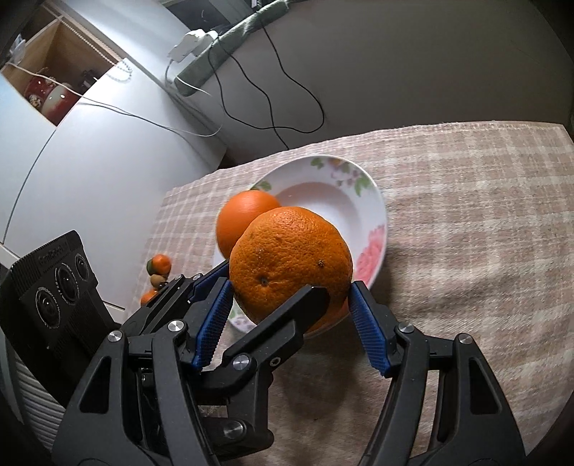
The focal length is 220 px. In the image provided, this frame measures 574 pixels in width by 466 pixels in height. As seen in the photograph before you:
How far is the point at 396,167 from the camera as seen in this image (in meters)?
0.195

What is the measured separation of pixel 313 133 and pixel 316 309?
0.586 m

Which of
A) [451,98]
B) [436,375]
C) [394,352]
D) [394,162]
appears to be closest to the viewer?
[394,352]

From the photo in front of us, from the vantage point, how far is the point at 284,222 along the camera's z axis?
11.3cm

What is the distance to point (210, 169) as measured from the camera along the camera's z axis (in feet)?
2.279

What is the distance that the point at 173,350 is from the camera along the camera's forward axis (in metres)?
0.059

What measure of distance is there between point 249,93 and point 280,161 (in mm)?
327

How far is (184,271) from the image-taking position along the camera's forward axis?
31.8 cm

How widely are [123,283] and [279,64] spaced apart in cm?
65.9

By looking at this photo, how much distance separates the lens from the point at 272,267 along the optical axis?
10.5 cm

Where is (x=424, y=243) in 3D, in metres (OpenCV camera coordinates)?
(0.107, 0.014, 0.151)

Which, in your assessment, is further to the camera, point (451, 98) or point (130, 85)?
point (130, 85)

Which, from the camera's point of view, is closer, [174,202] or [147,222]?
[174,202]

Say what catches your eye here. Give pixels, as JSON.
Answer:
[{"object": "white cabinet", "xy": [89, 151]}]

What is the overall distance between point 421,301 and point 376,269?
0.157ft

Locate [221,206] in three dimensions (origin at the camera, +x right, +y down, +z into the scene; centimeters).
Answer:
(-10.6, -3.2, 33.7)

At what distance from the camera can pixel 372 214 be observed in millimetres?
158

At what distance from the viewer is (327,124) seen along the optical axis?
0.560 m
